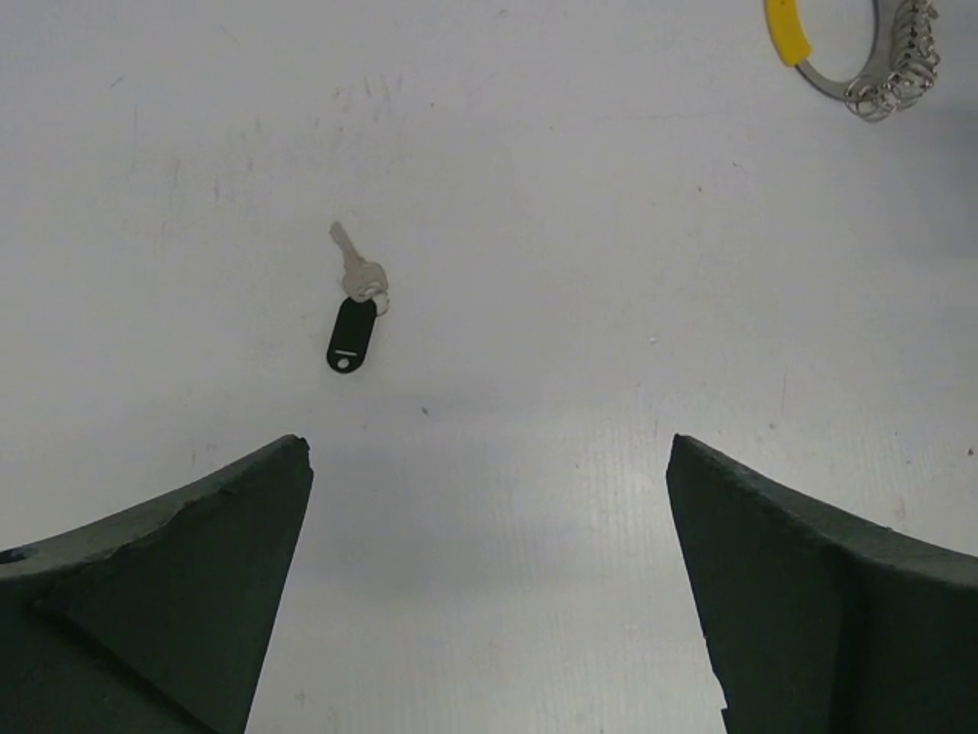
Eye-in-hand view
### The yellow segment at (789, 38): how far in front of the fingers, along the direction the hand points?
32 cm

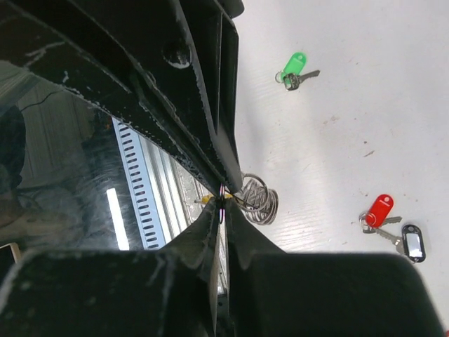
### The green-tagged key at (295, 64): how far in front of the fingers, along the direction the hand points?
28 cm

